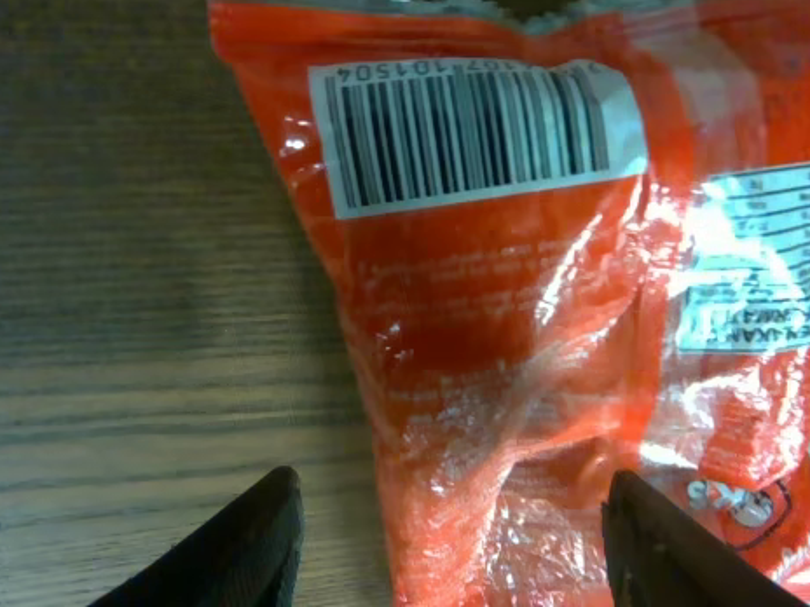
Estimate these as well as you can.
[request] would the white barcode label at pixel [449, 129] be more than 0.34 inches across
Answer yes or no.
[reply] Yes
[request] From where this photo was taken, how far away is the red-orange crinkly plastic snack packet at pixel [569, 177]? Roughly is fine.
[reply] About 3 inches
